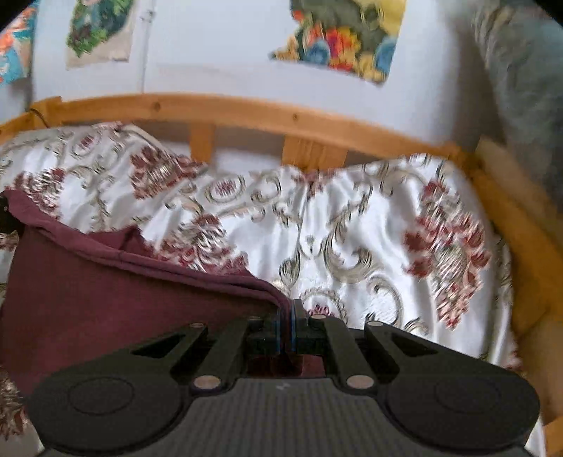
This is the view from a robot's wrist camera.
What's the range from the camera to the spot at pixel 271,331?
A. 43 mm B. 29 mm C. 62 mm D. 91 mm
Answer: D
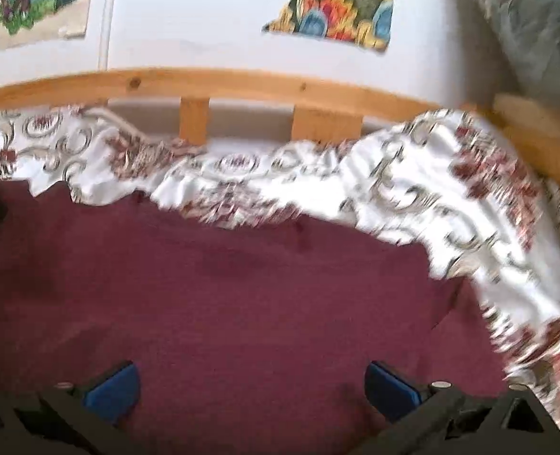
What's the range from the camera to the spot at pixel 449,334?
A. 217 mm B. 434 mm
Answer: A
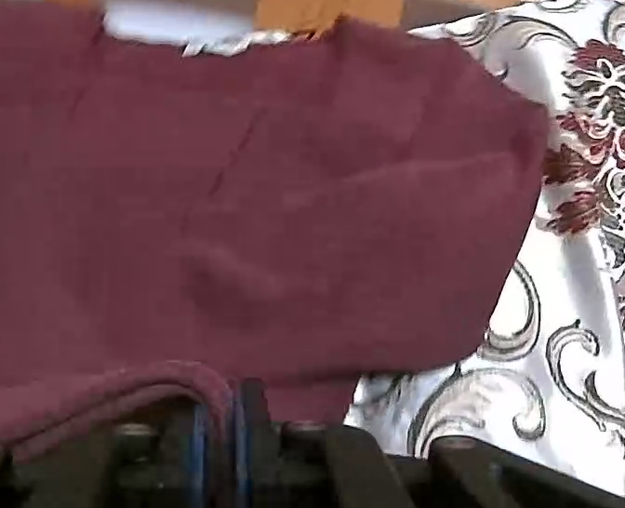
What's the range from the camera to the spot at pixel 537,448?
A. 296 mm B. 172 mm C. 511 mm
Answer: A
